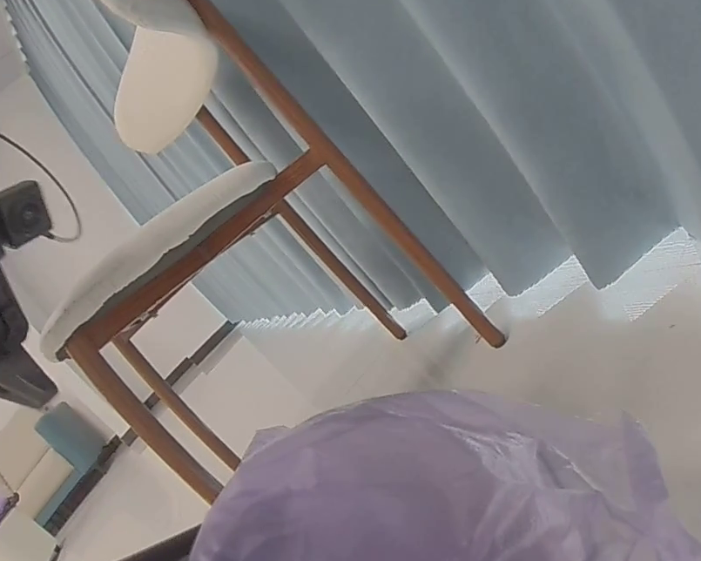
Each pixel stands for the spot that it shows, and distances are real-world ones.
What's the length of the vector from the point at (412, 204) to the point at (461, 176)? 15.5 cm
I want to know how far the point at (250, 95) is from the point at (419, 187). 39.0 cm
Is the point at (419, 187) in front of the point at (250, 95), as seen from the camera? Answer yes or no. yes
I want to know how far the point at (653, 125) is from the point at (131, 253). 53.8 cm
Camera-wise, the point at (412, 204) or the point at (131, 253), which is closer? the point at (131, 253)
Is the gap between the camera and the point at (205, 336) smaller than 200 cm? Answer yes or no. no
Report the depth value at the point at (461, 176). 63.4 cm
